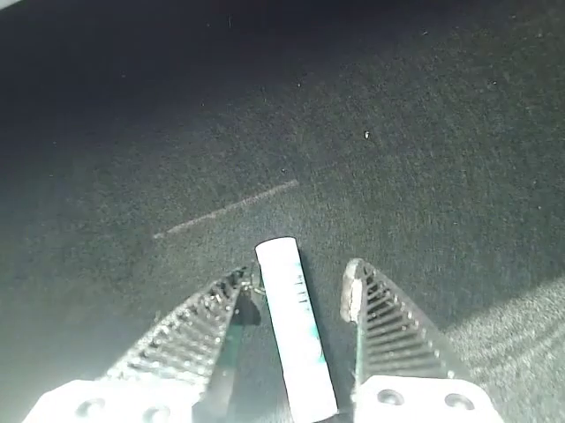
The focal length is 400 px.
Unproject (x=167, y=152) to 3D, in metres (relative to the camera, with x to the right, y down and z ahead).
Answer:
(-0.058, -0.028, 0.209)

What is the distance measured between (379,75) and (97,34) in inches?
6.23

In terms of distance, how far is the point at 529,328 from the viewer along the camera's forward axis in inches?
7.16

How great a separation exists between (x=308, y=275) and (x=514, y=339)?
3.79 inches

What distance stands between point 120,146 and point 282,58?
0.10m

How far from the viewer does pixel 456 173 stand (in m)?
0.20

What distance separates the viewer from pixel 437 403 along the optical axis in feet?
0.24

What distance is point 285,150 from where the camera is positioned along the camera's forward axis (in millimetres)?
207

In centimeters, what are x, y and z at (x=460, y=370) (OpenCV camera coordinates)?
(3.7, 3.4, 8.3)

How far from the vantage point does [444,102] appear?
0.21 metres

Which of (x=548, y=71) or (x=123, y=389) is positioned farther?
(x=548, y=71)

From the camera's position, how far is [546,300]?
185 millimetres

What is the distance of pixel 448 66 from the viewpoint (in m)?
0.22

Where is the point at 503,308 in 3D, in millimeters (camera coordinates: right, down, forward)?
(103, 47, 184)

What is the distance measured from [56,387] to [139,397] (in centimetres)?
14.0

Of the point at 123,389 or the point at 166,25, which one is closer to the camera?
the point at 123,389

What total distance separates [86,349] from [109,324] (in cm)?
1.4

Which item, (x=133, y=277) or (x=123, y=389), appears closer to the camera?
(x=123, y=389)

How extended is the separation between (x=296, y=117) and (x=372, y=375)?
0.15 m

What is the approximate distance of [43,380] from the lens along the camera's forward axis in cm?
18.3

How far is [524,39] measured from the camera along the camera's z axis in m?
0.22
